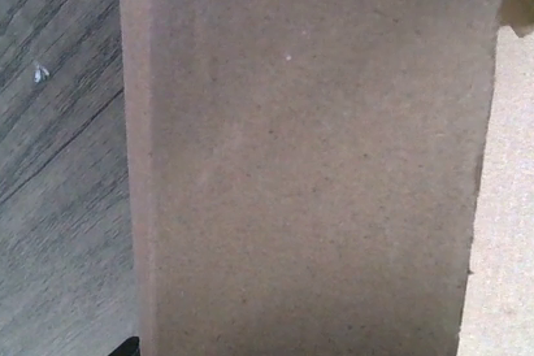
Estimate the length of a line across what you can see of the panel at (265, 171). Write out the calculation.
Real size: about 4.4 cm
Endpoints: (129, 171), (480, 171)
Size in pixels = 480 - 129 = 351 px
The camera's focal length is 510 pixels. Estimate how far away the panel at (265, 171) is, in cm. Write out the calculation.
Distance = focal length * real size / size in pixels = 510 * 4.4 / 351 = 6.4 cm
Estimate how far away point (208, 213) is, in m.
0.06
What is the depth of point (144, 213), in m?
0.07
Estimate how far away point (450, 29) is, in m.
0.06
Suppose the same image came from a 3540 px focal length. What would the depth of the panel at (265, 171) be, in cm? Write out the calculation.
Distance = focal length * real size / size in pixels = 3540 * 4.4 / 351 = 44.4 cm
